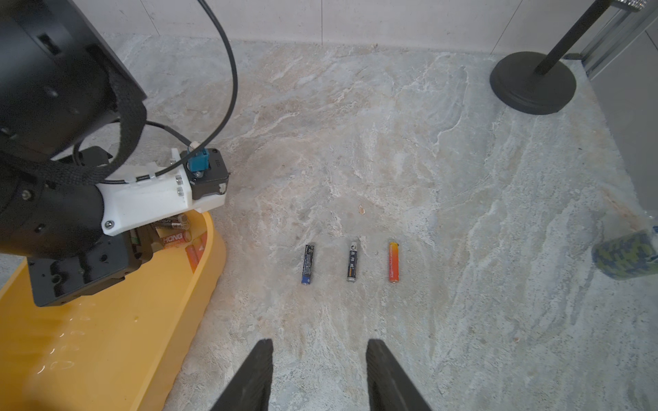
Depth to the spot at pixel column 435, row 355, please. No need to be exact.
Close to 0.23 m.
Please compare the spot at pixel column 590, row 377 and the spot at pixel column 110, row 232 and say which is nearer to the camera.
the spot at pixel column 110, row 232
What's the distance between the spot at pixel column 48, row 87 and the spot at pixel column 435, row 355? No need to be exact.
~0.34 m
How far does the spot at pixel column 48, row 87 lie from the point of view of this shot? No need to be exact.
The depth is 0.11 m.
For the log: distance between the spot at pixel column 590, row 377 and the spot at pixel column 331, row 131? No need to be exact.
Best guess: 0.38 m.
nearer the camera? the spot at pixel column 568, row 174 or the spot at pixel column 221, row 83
That would be the spot at pixel column 568, row 174.
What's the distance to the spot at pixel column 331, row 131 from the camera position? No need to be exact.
0.35 m from the camera.
